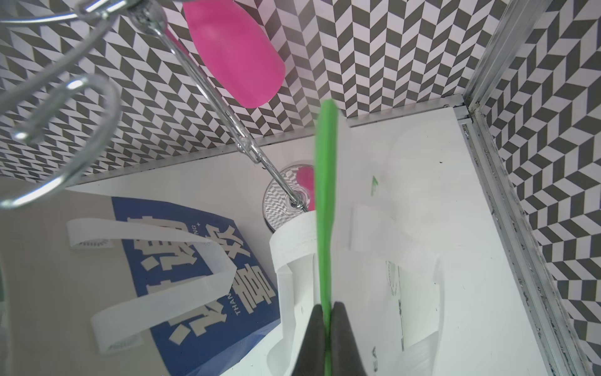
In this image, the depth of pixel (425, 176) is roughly 0.39 m.
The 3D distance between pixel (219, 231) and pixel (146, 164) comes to 0.34 m.
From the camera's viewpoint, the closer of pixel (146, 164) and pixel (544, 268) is pixel (544, 268).
